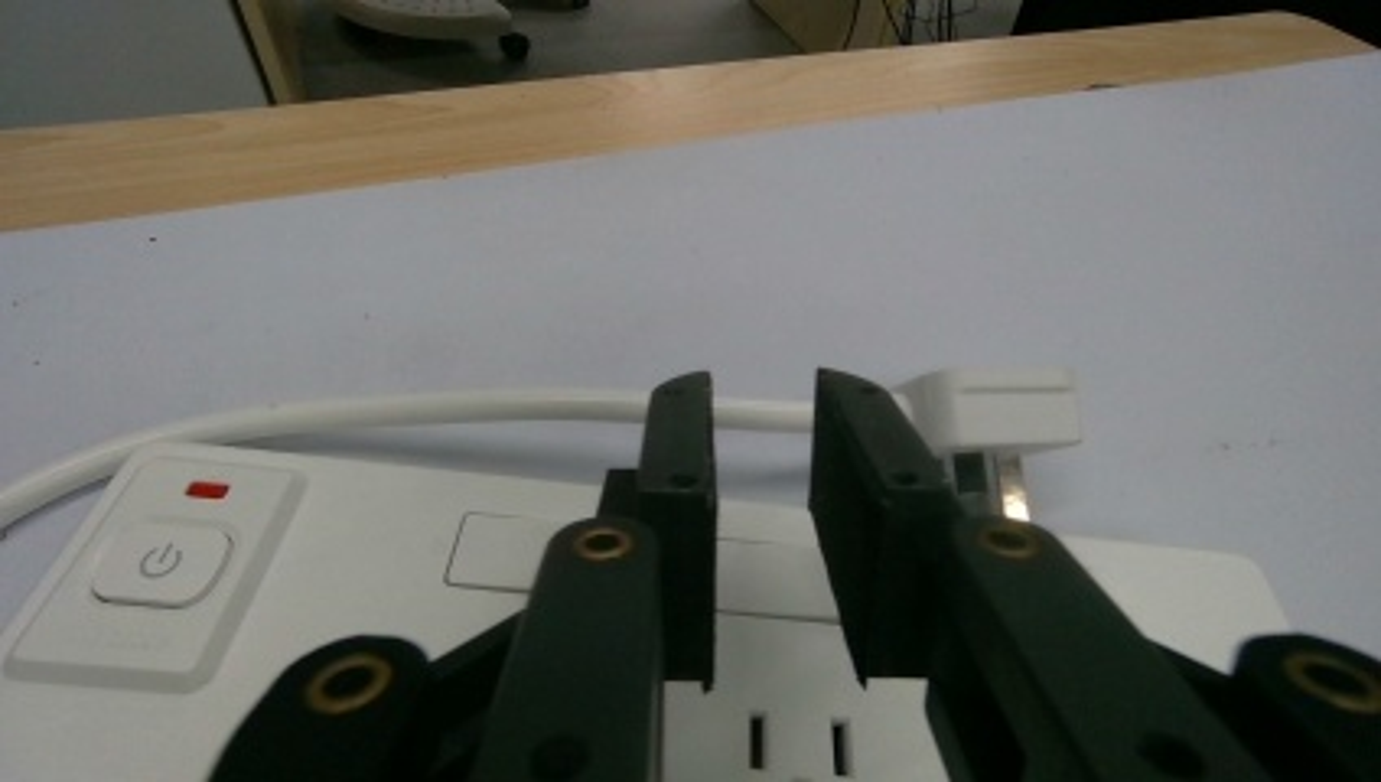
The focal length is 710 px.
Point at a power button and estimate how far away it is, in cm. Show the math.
Pixel: (164, 558)
Edge pixels: (99, 565), (223, 565)
Size in the image = 223 − 99 = 124 px
Real size ≈ 1.8 cm
Depth = focal length × real size / size in the image = 710 × 1.8 / 124 = 10.3 cm
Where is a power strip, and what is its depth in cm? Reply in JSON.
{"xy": [343, 545], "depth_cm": 11.9}
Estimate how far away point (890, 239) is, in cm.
23.2
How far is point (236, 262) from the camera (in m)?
0.19
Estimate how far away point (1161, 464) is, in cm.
18.2
